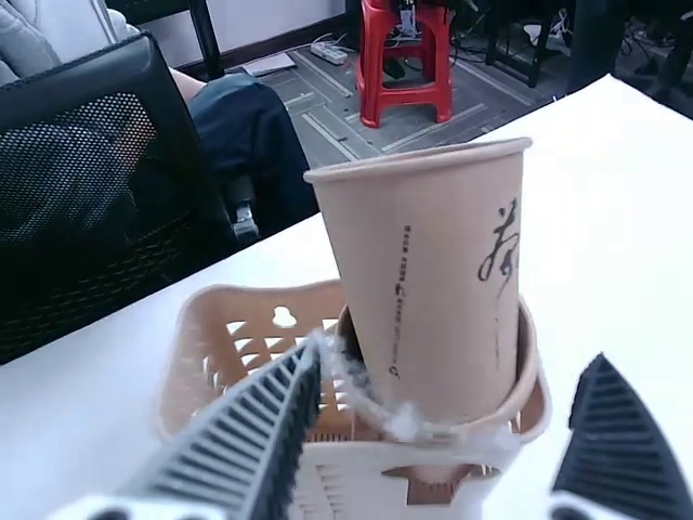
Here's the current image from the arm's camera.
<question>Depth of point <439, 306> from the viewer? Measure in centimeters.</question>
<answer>14.0</answer>
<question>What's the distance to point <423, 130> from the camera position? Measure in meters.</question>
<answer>1.776</answer>
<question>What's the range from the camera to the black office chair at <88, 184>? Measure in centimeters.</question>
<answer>45.3</answer>
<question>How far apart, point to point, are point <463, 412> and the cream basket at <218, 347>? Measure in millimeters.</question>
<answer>128</answer>
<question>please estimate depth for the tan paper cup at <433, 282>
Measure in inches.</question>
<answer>5.3</answer>
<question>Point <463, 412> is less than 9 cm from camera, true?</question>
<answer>No.</answer>
